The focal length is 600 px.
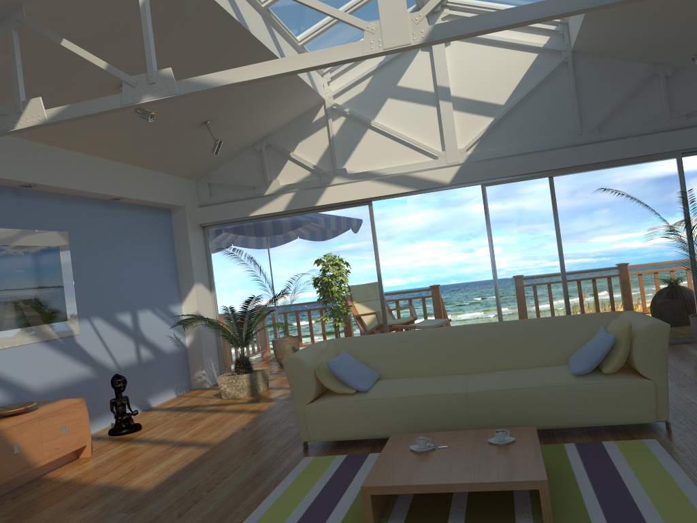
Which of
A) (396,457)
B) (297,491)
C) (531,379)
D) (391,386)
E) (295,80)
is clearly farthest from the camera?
(295,80)

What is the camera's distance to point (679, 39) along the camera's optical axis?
18.4ft

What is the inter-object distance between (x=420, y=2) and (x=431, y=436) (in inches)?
202

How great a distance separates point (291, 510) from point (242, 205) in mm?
4904

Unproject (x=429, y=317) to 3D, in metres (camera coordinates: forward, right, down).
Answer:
(13.46, 1.80, 1.24)

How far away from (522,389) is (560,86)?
417 cm

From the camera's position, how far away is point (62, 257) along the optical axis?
5386 millimetres

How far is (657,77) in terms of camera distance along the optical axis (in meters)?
6.38

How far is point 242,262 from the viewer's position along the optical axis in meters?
7.56

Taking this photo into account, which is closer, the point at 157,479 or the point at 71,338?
the point at 157,479

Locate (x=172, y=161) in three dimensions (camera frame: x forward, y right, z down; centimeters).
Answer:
(671, -196, -111)

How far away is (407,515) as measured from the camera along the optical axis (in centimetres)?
280

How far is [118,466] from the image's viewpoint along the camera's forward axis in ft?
14.1

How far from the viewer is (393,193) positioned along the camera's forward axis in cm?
697

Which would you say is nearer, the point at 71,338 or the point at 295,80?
the point at 71,338

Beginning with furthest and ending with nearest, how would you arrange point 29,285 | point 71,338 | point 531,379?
point 71,338
point 29,285
point 531,379

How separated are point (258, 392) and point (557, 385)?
3.60m

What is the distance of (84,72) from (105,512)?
304cm

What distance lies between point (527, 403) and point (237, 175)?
4.98 meters

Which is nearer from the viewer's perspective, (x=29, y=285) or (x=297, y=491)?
(x=297, y=491)

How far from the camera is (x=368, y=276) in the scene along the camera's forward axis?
718cm

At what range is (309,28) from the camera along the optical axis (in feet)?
20.1

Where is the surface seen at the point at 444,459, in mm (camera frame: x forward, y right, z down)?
(2911, 461, 954)
